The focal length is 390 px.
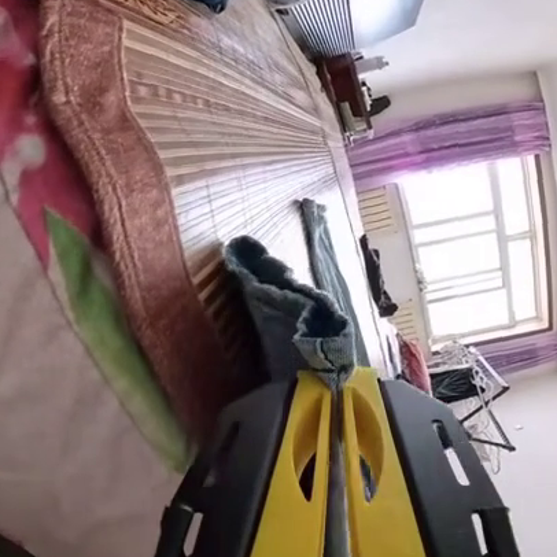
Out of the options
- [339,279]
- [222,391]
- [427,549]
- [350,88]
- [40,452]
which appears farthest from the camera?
[350,88]

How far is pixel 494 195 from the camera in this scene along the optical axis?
15.591 feet

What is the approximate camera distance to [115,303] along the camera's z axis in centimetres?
22.6

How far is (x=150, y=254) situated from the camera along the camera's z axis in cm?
25.1

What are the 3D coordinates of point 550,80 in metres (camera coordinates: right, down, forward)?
(3.118, -2.624, 3.801)

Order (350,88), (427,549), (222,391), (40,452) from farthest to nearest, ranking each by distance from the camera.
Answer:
(350,88) → (222,391) → (40,452) → (427,549)

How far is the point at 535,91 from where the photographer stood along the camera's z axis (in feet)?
13.521

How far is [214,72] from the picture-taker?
1.518ft

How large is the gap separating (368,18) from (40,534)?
2.534 metres

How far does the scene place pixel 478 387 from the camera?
380.3 centimetres

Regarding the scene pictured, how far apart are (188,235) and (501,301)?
18.982 feet

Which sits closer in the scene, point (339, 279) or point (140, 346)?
point (140, 346)

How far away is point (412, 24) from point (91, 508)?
2881mm

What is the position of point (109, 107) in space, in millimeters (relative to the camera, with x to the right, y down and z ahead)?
(-112, -116, 242)

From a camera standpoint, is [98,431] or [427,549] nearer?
[427,549]

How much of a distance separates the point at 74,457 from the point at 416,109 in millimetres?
5220

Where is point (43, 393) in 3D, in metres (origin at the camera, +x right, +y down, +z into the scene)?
(-0.135, 0.057, 0.196)

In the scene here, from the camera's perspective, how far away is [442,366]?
4.408 metres

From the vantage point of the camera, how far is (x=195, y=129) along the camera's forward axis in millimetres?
376

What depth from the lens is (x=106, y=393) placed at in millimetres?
217

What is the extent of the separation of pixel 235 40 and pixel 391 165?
4.555 m

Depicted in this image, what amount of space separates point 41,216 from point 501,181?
5.561 metres

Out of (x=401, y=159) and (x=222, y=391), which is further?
(x=401, y=159)
